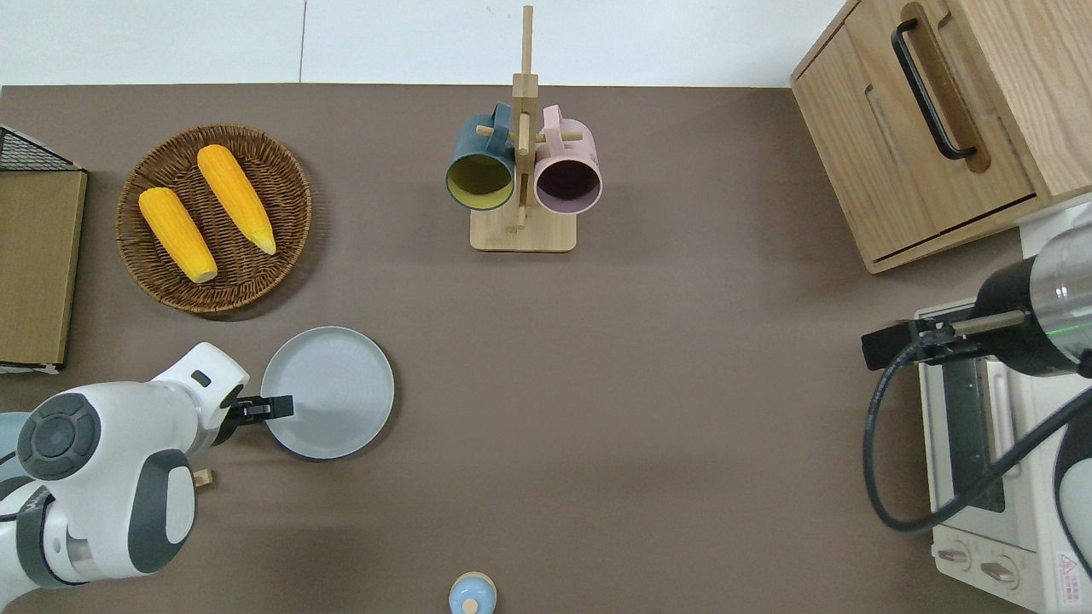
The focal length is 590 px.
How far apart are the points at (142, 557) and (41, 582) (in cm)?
8.7
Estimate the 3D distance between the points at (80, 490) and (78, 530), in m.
0.039
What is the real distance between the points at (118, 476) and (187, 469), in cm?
6.8
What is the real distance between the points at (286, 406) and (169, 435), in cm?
20.9
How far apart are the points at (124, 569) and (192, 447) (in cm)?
13.3
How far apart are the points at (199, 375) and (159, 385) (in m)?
0.040
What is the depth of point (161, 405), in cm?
56.1
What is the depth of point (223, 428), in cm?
67.8
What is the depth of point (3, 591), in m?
0.505
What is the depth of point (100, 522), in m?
0.495
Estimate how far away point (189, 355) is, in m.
0.638
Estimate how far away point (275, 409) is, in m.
0.738
